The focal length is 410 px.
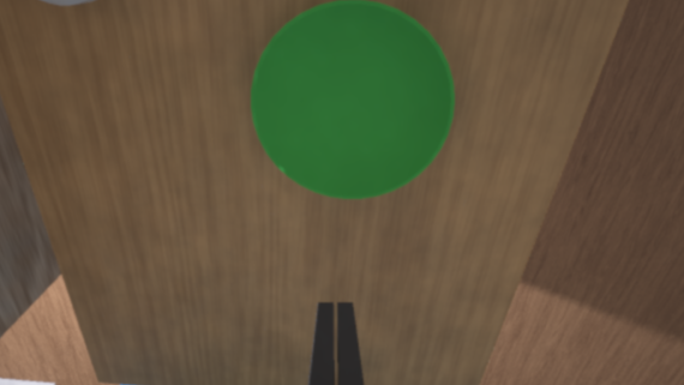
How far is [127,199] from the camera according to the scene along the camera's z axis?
41.3 cm

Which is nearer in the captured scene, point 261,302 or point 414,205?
point 414,205

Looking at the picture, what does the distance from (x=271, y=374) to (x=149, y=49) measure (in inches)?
16.51

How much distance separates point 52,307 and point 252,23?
1.83 m

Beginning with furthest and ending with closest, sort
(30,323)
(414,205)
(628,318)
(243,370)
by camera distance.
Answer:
(30,323), (628,318), (243,370), (414,205)

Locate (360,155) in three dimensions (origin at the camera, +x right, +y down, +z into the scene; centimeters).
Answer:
(1.7, -3.4, 37.5)

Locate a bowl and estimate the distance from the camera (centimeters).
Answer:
[352,98], 35.1 centimeters

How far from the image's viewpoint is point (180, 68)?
13.68 inches

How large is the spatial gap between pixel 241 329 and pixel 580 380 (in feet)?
5.92

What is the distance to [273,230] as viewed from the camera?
1.398ft

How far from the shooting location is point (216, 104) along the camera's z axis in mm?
362

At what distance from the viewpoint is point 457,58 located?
336 millimetres

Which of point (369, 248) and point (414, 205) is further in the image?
point (369, 248)

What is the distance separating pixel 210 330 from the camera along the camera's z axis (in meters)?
0.50

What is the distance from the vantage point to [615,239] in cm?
139.1

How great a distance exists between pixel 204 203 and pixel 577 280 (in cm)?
148.9

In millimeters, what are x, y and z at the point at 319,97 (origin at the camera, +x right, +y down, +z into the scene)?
(-19, -82, 352)

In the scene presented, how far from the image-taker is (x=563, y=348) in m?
1.65
